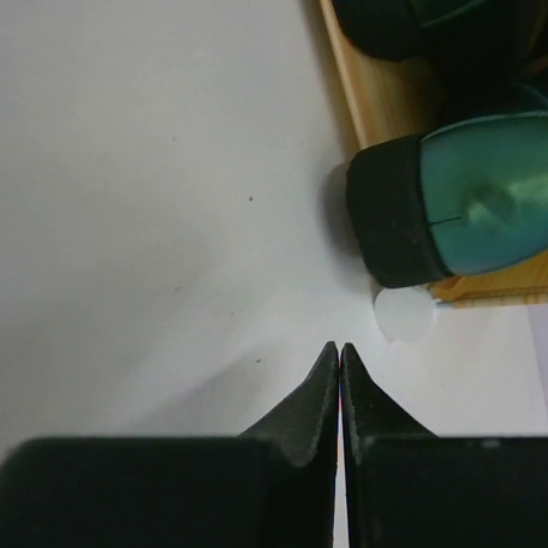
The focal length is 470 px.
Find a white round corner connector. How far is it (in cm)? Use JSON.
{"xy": [406, 311], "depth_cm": 26.2}
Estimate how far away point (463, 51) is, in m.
0.275
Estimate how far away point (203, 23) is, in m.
0.183
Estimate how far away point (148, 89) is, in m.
0.160
